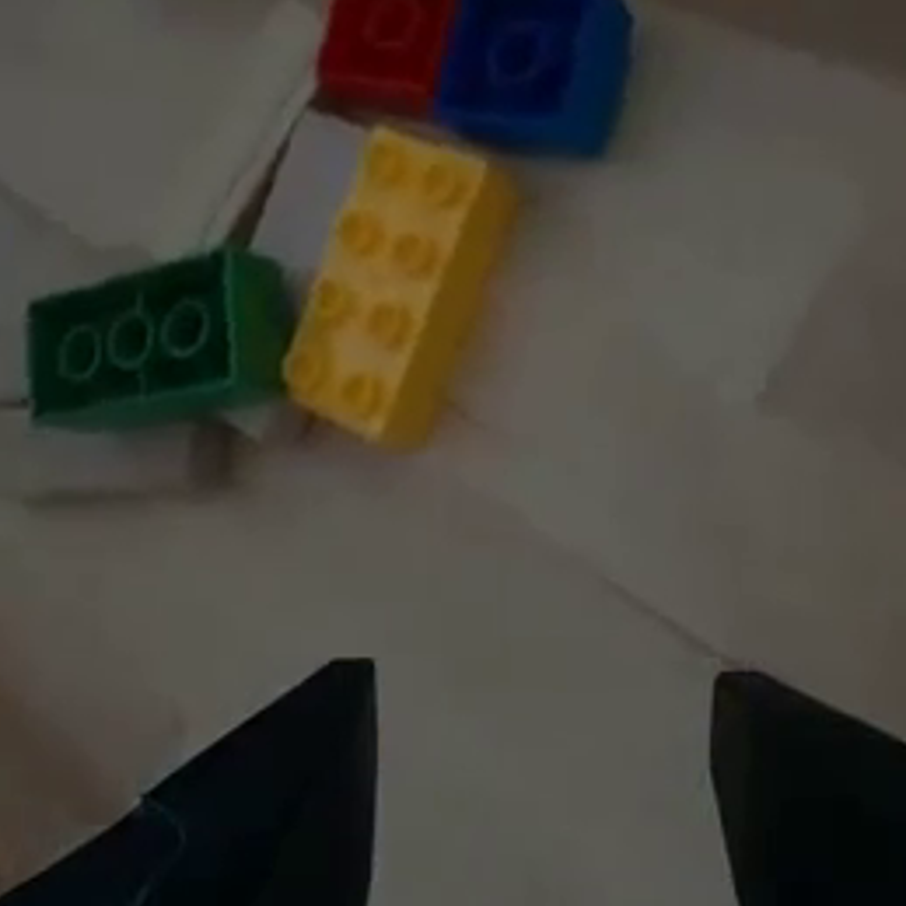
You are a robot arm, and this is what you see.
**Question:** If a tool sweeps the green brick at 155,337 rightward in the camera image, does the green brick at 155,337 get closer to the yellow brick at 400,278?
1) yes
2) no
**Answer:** 1

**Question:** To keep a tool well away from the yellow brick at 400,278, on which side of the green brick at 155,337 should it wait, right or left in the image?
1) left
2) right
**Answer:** 1

